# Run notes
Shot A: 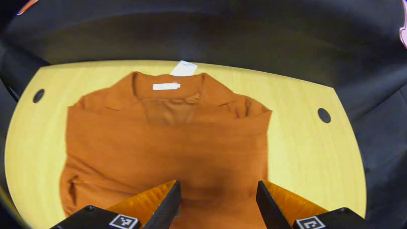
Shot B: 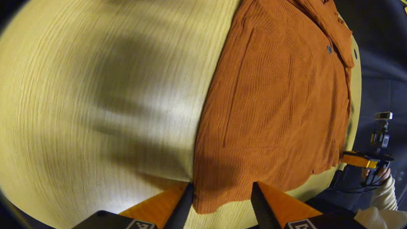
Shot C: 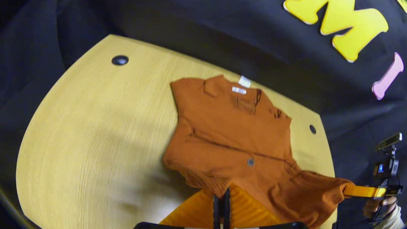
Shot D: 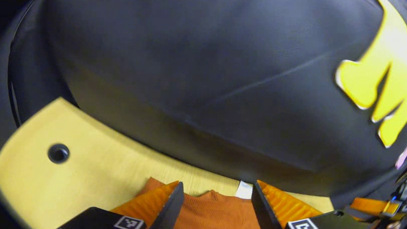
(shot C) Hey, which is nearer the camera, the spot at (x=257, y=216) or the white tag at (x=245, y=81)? The spot at (x=257, y=216)
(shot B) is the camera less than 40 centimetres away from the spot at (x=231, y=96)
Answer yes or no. Yes
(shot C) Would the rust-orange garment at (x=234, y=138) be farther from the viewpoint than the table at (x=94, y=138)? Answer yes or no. Yes
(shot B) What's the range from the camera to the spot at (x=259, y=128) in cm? 16.8 centimetres
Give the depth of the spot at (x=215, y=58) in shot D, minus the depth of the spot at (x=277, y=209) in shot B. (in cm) 9.1 centimetres
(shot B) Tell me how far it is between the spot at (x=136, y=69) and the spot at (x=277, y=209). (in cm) 15.3 centimetres
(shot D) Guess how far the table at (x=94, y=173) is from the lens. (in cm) 23.8 centimetres
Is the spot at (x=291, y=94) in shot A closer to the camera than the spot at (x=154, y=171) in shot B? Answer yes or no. No
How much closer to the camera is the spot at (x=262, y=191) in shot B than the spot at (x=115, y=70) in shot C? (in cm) 28.5 centimetres
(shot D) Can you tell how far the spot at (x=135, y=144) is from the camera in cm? 33.6 centimetres
